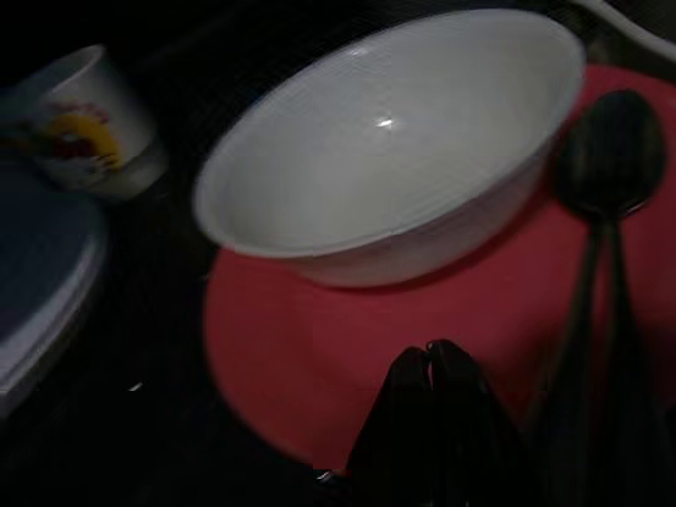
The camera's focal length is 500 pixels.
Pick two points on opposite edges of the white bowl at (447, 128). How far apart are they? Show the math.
Real span ≈ 13.9 cm
Edge pixels: (219, 243), (583, 61)
Span in pixels = √((583 − 219)² + (243 − 61)²) = 407 px
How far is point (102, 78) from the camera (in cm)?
30.8
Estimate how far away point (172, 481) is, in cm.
18.5
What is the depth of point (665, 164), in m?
0.188
